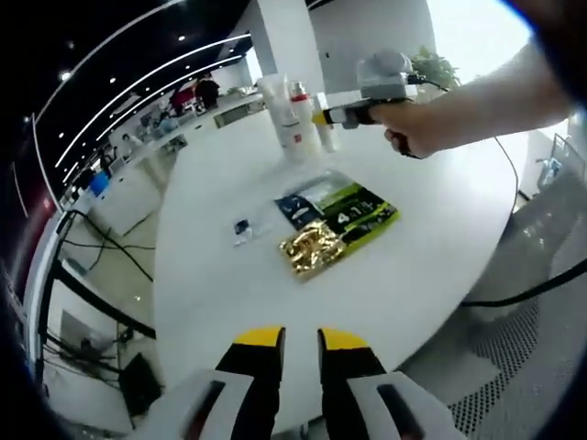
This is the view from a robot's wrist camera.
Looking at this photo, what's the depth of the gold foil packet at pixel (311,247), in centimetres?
The depth is 21.3 centimetres.
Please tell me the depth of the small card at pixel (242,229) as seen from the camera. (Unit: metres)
That's 0.264 metres.
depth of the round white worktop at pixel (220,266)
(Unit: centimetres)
Close to 22.9 centimetres.
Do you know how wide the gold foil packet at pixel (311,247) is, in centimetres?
Probably around 6.0 centimetres.
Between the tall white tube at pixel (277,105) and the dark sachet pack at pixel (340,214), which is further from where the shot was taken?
The tall white tube, by depth.
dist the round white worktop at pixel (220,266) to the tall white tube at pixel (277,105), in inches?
approx 11.3 inches
